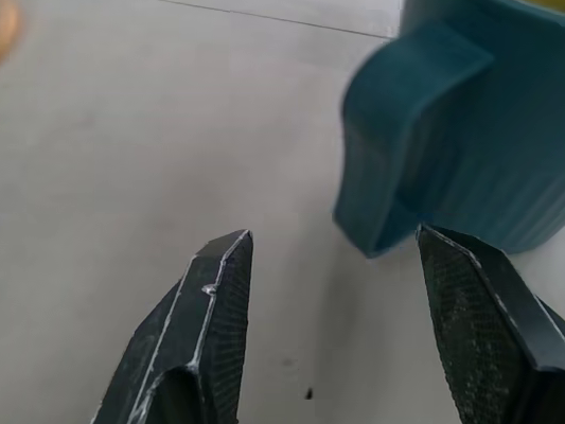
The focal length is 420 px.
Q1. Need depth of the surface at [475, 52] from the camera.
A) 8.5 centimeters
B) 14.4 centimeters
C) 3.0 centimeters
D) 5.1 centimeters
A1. A

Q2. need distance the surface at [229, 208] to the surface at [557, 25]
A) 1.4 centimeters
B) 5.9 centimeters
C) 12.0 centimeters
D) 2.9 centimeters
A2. C

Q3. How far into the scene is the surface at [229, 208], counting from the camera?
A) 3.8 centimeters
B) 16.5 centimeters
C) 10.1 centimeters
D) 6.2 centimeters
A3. B

